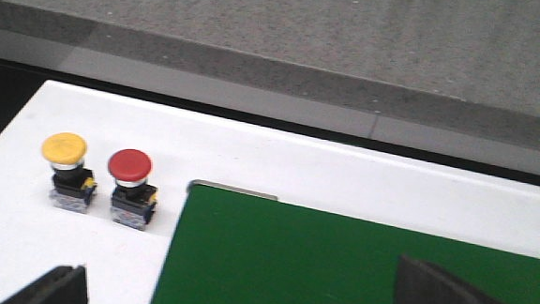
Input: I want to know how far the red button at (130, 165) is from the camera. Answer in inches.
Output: 15.8 in
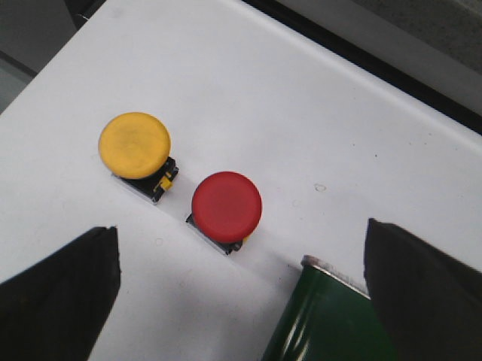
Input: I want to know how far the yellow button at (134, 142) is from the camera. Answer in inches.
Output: 8.0 in
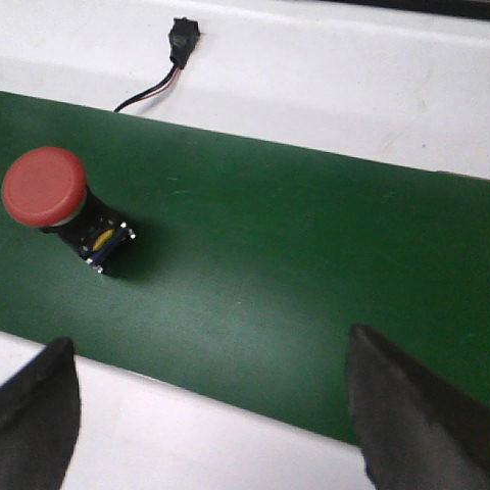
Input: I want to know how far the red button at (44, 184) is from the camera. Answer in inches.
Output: 8.5 in
